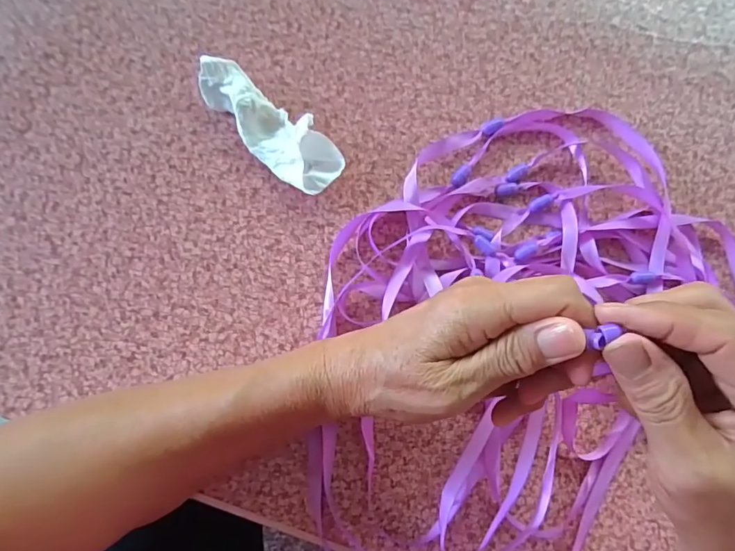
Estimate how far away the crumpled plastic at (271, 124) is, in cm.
30.3
